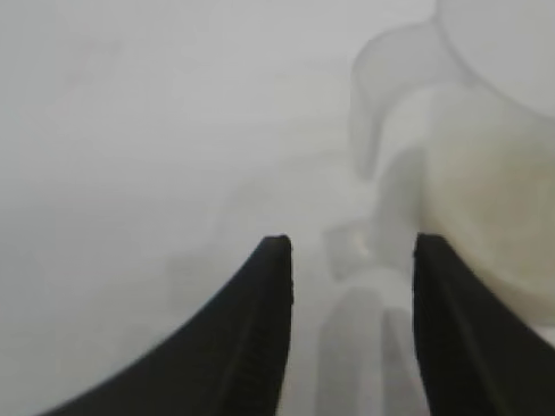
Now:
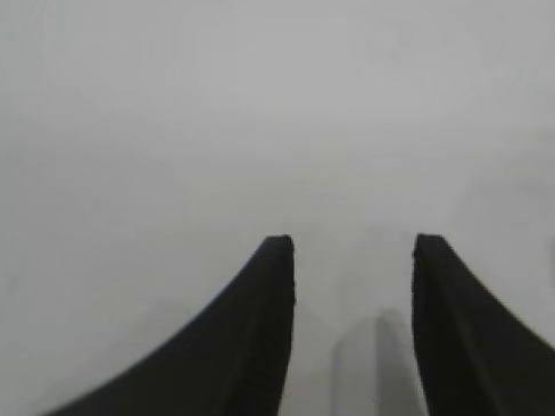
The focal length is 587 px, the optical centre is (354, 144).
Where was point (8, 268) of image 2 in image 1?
out of view
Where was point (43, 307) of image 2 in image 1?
out of view
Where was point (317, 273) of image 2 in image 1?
[30, 329]
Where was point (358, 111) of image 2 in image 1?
[74, 139]
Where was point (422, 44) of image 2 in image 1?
[144, 52]
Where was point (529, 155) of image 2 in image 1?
[257, 144]
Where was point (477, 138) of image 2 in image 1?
[204, 139]
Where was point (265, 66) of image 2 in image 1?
out of view
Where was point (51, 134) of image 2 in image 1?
out of view
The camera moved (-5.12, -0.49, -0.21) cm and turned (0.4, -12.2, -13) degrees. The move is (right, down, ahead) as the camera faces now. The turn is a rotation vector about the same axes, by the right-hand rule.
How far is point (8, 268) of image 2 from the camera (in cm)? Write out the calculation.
Same point in image 1: out of view, so can't triangulate
Depth by eye ≈ 18.9 cm
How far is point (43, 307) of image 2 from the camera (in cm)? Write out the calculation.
Same point in image 1: out of view, so can't triangulate
Depth by eye ≈ 18.1 cm
